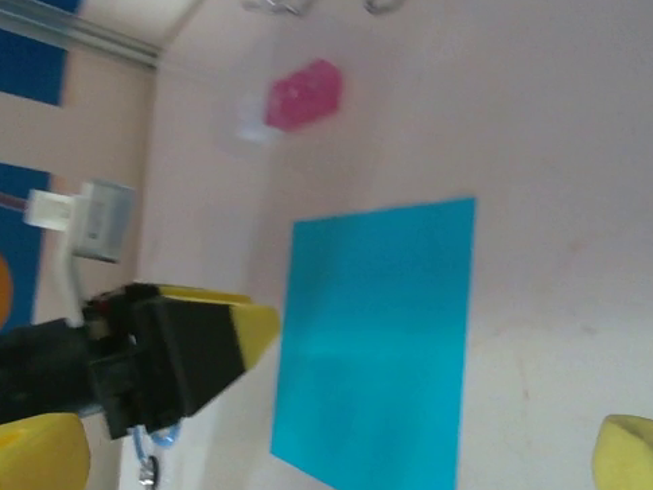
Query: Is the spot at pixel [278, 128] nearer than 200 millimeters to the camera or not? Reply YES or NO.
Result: NO
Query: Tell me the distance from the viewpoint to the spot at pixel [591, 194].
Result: Roughly 246 millimeters
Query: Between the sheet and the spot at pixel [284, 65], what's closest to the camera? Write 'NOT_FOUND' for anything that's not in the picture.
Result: The sheet
